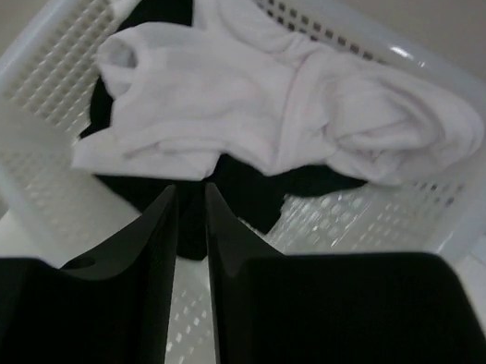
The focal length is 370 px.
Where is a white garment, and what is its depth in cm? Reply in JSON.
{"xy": [239, 86], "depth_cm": 28.8}
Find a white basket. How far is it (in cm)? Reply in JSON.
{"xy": [23, 118], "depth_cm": 33.5}
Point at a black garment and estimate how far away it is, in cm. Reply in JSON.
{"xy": [253, 195], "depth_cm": 31.1}
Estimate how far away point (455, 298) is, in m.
0.031
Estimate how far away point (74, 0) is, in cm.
32.2
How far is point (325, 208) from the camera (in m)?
0.314
